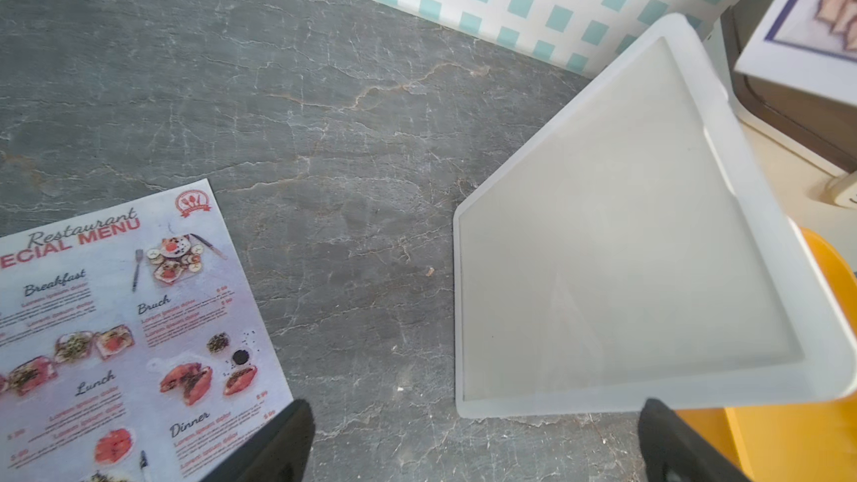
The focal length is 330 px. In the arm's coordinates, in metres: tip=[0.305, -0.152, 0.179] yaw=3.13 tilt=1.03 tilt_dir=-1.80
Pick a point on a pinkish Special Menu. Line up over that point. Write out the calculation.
Pinkish Special Menu: pixel (138, 379)
Where the gripper would land: (392, 428)
Offset right in the picture ≈ -0.157 m
Offset up in the picture ≈ 0.025 m
Picture right, in the arm's axes = (cos(yaw), sin(yaw)) = (cos(3.13), sin(3.13)) = (-1.000, 0.012)
Picture up, in the arm's axes = (-sin(yaw), cos(yaw)) = (-0.012, -1.000)
Move = offset right × picture right + offset up × picture up = -0.157 × (-1.000, 0.012) + 0.025 × (-0.012, -1.000) = (0.157, -0.027) m
New position = tip + move = (0.305, -0.152) + (0.157, -0.027) = (0.462, -0.179) m
Length of the move = √(0.157² + (-0.027)²) = 0.159 m
Lined up before moving (within 0.02 m)? 0.159 ≥ 0.02, so no
